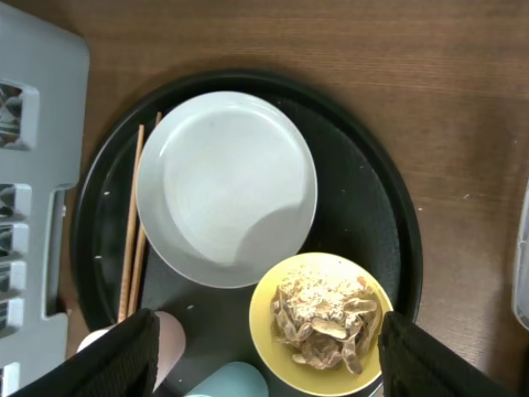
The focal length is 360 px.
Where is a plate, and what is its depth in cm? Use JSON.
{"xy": [227, 180], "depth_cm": 35.9}
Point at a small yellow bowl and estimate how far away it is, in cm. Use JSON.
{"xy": [332, 382], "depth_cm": 29.6}
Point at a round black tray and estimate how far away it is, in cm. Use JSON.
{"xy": [364, 227], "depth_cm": 32.4}
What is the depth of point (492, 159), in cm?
29.7
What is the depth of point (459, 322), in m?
0.307
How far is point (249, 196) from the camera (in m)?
0.353
